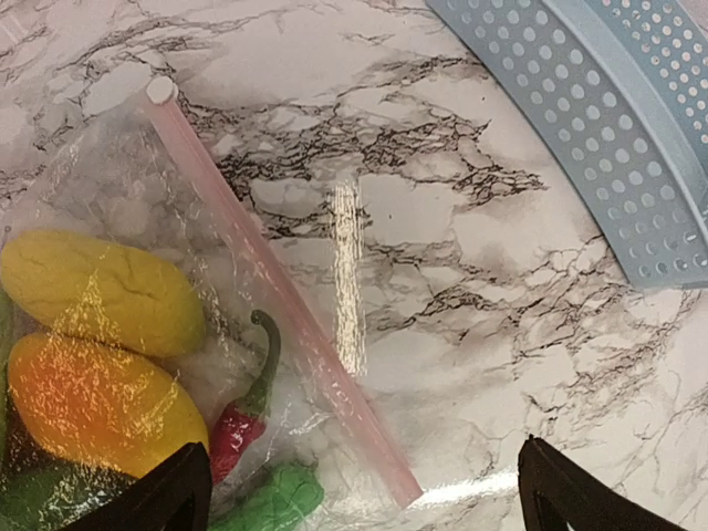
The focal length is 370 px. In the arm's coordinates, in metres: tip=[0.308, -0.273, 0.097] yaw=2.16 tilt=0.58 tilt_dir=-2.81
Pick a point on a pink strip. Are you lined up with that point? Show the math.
Pink strip: at (318, 356)
Where the gripper would land: (335, 402)
Offset right in the picture ≈ -0.009 m
Offset up in the picture ≈ 0.024 m
Picture right, in the arm's axes = (cos(yaw), sin(yaw)) = (cos(2.16), sin(2.16)) = (-0.556, 0.831)
Picture up, in the arm's axes = (-sin(yaw), cos(yaw)) = (-0.831, -0.556)
Move = offset right * picture right + offset up * picture up = -0.009 * (-0.556, 0.831) + 0.024 * (-0.831, -0.556) = (-0.015, -0.021) m
Goal = tip + move = (0.308, -0.273) + (-0.015, -0.021) = (0.293, -0.294) m
Length of the move = sqrt((-0.015)^2 + (-0.021)^2) = 0.026 m
Lined up (within 0.02 m)? 0.026 >= 0.02, so no
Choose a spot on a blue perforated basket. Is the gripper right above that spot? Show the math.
Blue perforated basket: at (605, 76)
Where the gripper would land: (335, 402)
Offset right in the picture ≈ 0.132 m
Offset up in the picture ≈ 0.157 m
Picture right, in the arm's axes = (cos(yaw), sin(yaw)) = (cos(2.16), sin(2.16)) = (-0.556, 0.831)
Picture up, in the arm's axes = (-sin(yaw), cos(yaw)) = (-0.831, -0.556)
Move = offset right * picture right + offset up * picture up = 0.132 * (-0.556, 0.831) + 0.157 * (-0.831, -0.556) = (-0.204, 0.022) m
Goal = tip + move = (0.308, -0.273) + (-0.204, 0.022) = (0.104, -0.251) m
Length of the move = sqrt((-0.204)^2 + 0.022^2) = 0.205 m
Lined up (within 0.02 m)? 0.205 >= 0.02, so no
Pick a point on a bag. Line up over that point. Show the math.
Bag: at (151, 310)
Where the gripper would land: (335, 402)
Offset right in the picture ≈ -0.083 m
Offset up in the picture ≈ 0.046 m
Picture right, in the arm's axes = (cos(yaw), sin(yaw)) = (cos(2.16), sin(2.16)) = (-0.556, 0.831)
Picture up, in the arm's axes = (-sin(yaw), cos(yaw)) = (-0.831, -0.556)
Move = offset right * picture right + offset up * picture up = -0.083 * (-0.556, 0.831) + 0.046 * (-0.831, -0.556) = (0.008, -0.095) m
Goal = tip + move = (0.308, -0.273) + (0.008, -0.095) = (0.316, -0.368) m
Length of the move = sqrt(0.008^2 + (-0.095)^2) = 0.095 m
Lined up already (within 0.02 m)? 0.095 >= 0.02, so no
